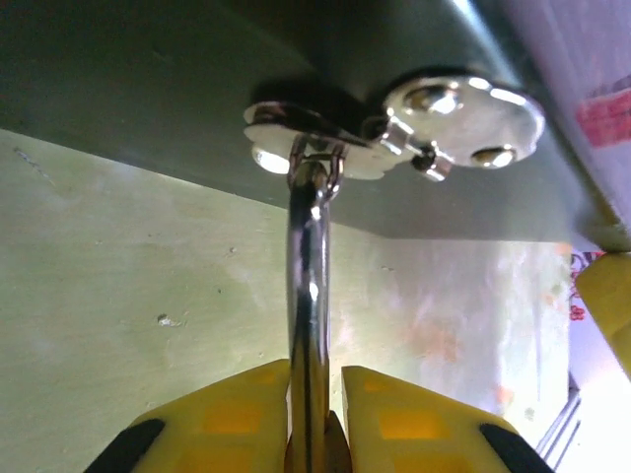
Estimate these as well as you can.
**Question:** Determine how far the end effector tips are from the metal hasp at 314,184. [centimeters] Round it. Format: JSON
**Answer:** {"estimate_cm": 5}

